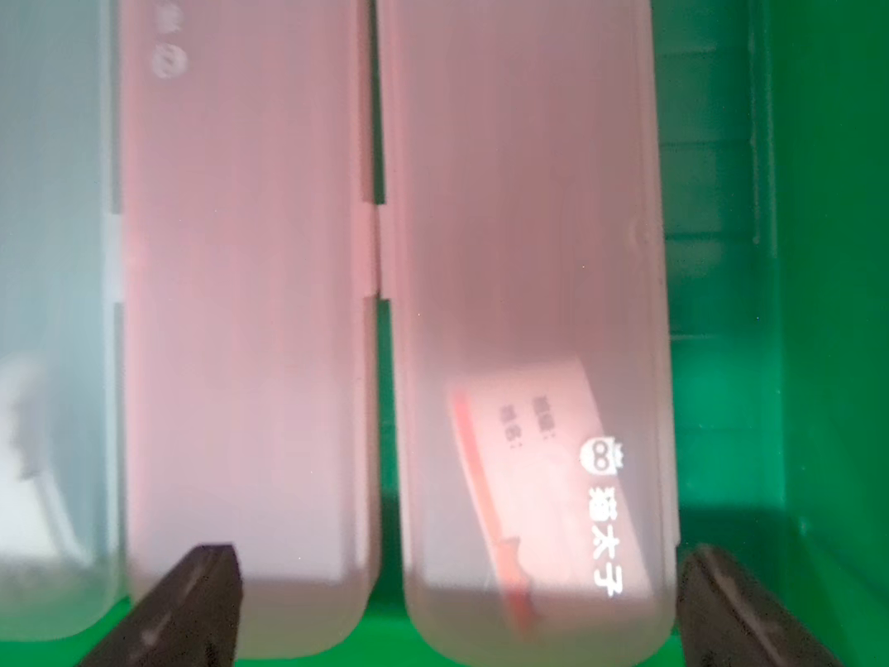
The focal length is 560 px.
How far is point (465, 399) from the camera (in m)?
0.146
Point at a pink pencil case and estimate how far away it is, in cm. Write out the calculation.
Pixel: (518, 199)
Edges: (383, 257), (664, 241)
Size in the image = sqrt((664 - 383)**2 + (257 - 241)**2) = 281 px
Physical size ~ 7.5 cm
Depth = focal length * physical size / size in the image = 560 * 7.5 / 281 = 14.9 cm
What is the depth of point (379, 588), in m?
0.170
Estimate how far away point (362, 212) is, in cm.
15.5
